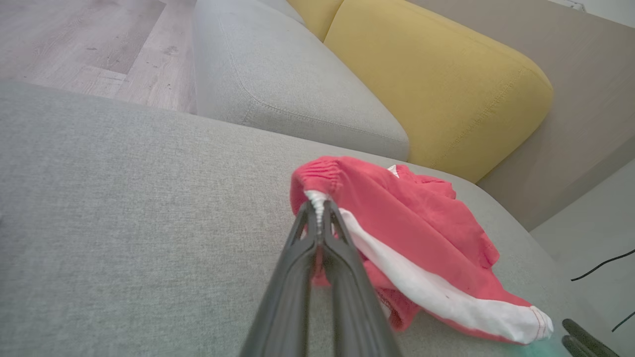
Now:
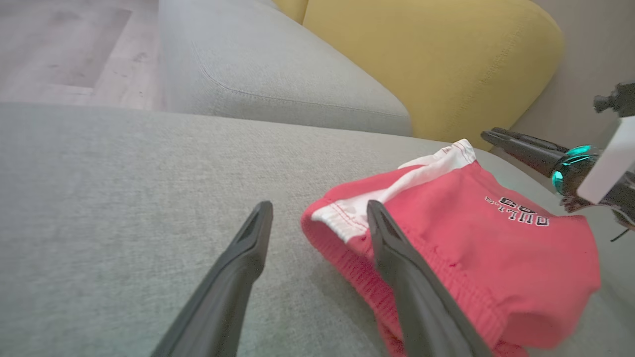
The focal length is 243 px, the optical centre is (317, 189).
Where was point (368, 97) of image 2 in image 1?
[375, 121]
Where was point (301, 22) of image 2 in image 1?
[323, 40]
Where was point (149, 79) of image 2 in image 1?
[177, 73]
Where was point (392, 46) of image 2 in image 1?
[402, 77]
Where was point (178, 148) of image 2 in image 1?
[234, 153]
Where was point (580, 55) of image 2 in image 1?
[566, 109]
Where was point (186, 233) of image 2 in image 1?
[245, 211]
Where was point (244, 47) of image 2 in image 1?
[274, 65]
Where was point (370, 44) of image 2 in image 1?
[383, 71]
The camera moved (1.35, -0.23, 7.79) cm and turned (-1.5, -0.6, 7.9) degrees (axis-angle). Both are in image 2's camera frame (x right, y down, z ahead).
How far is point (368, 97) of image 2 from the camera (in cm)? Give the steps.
Same point in image 1: (375, 121)
Lens distortion: small
With the camera's turn undone = (375, 121) rotated by (1.5, 0.6, -7.9) degrees = (368, 106)
Disparity in y = 106 - 97 = 9 px, too small to triangulate
Depth ~ 59.3 cm
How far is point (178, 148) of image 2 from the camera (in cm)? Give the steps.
Same point in image 1: (234, 153)
Lens distortion: small
With the camera's turn undone = (234, 153) rotated by (1.5, 0.6, -7.9) degrees = (232, 158)
Disparity in x = 232 - 178 = 54 px
Pixels from centre = 232 - 317 = -85 px
Depth = (focal length * move right - pixels from centre * move ahead) / disparity = (243 * 1.35 - (-85) * 7.79) / 54 = (328.05 - (-662.15)) / 54 = 990.2 / 54 = 18.3 cm
